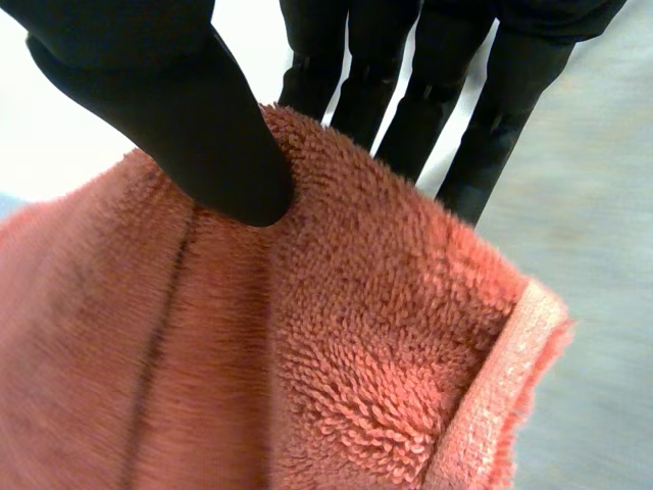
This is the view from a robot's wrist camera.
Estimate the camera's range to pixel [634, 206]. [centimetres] Its depth is about 65 centimetres.
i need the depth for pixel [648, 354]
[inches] Roughly 22 inches.
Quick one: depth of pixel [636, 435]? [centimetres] Somewhere near 54 centimetres.
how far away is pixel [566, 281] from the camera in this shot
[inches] About 26 inches.
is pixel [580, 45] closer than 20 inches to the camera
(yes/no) No.
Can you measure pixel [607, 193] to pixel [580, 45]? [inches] Estimated: 15 inches.
